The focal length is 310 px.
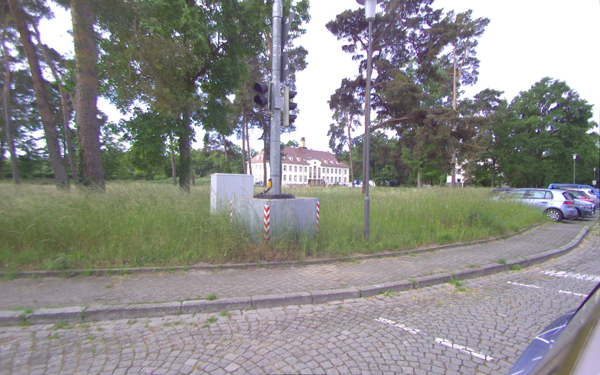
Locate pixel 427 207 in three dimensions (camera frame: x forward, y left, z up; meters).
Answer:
(9.42, -4.00, -0.68)

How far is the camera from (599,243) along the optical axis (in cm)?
872

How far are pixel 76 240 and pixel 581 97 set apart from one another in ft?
303

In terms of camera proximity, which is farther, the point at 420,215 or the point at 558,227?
the point at 558,227

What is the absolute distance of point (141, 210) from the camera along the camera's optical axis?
6.38 meters

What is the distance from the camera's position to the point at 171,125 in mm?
17598

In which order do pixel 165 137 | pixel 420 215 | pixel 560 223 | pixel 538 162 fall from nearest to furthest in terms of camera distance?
pixel 420 215, pixel 560 223, pixel 165 137, pixel 538 162

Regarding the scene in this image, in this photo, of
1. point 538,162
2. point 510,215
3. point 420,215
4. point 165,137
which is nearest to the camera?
point 420,215

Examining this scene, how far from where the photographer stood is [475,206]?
9332 mm

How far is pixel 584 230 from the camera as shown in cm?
1060

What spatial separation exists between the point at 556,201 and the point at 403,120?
912 cm

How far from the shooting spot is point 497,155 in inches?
2649

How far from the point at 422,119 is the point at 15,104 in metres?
45.1

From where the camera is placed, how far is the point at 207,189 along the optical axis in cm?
808

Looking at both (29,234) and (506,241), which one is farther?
(506,241)

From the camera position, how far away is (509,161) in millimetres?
63700

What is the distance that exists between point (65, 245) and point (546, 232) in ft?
41.3

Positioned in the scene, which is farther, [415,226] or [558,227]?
[558,227]

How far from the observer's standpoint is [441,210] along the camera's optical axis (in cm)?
886

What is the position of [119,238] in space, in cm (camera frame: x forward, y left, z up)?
(562, 320, -95)

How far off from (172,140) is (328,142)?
180 feet

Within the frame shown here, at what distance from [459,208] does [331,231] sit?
4.42 metres

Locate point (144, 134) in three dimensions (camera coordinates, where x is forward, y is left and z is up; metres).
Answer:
(16.88, 8.25, 2.57)
